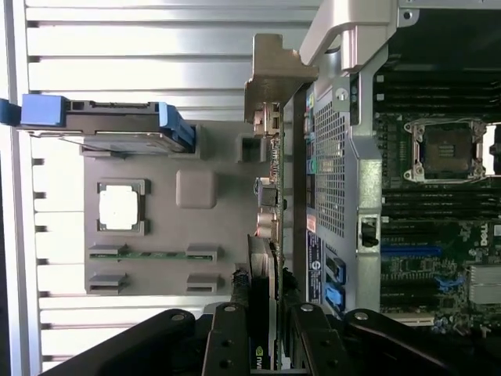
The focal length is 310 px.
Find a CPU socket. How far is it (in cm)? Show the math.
Position in the image: (448, 145)
Edges: (412, 151), (482, 151)
Apparent span = 482 - 412 = 70 px
True span: about 8.2 cm
Depth = focal length * true span / apparent span = 310 * 8.2 / 70 = 36.3 cm
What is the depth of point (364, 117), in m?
0.218
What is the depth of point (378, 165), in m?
0.204
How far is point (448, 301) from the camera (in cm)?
36.6
